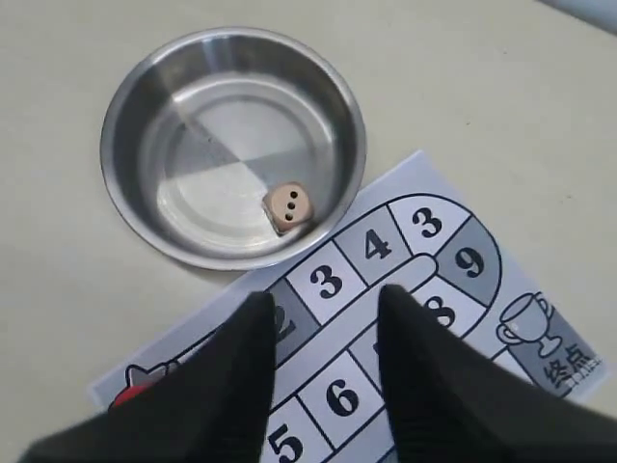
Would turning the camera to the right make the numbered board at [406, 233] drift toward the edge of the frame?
No.

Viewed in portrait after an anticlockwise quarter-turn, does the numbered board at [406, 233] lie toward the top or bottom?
Top.

